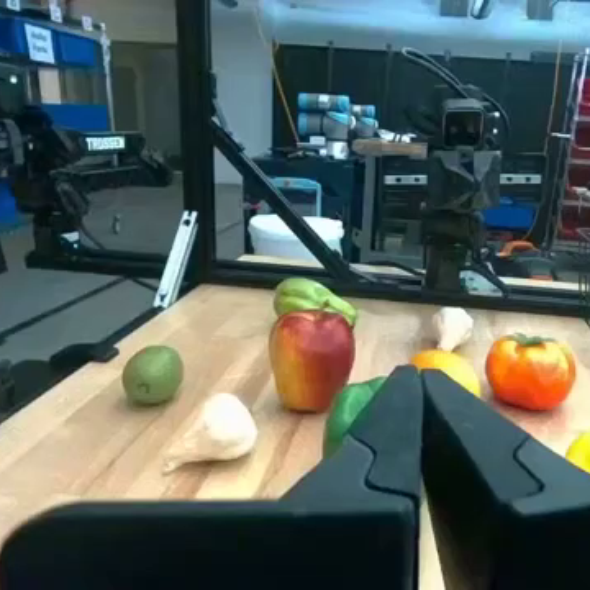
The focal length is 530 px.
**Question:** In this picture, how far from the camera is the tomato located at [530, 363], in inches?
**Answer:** approximately 18.6 inches

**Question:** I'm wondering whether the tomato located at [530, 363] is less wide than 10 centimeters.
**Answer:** yes

